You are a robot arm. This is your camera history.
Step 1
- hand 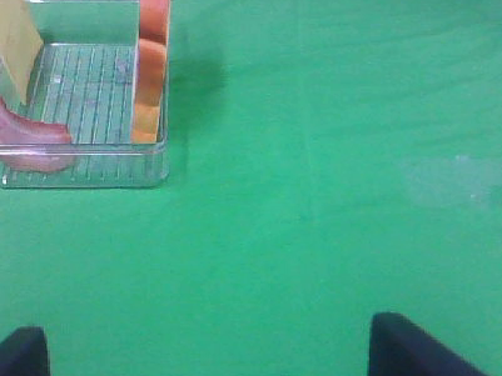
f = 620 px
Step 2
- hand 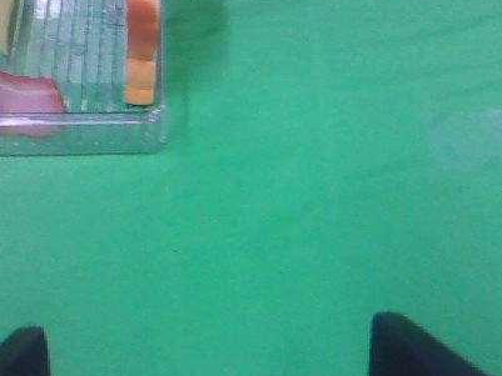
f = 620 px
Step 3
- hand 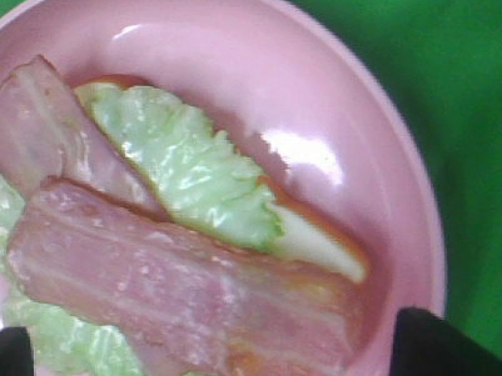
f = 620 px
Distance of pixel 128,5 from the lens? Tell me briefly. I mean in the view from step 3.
Pixel 128,5 sits about 233 mm away.
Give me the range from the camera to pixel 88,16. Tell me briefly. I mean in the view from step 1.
595 mm.
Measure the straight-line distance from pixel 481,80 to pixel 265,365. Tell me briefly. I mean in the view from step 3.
Best guess: 120 mm.
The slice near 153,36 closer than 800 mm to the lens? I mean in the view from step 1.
yes
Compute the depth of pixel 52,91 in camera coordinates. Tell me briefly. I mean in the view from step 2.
The camera is 419 mm from pixel 52,91.
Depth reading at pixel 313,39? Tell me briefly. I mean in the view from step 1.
I'd estimate 591 mm.
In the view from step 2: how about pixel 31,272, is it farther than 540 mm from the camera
no
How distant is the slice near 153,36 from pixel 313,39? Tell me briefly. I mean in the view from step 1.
It's about 224 mm.
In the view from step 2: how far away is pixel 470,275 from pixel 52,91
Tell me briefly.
It comes to 291 mm.
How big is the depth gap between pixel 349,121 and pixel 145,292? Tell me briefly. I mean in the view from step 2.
It's 71 mm farther away.
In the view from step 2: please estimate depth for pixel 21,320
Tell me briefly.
About 355 mm.
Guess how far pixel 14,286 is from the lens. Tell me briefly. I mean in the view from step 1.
It's 399 mm away.
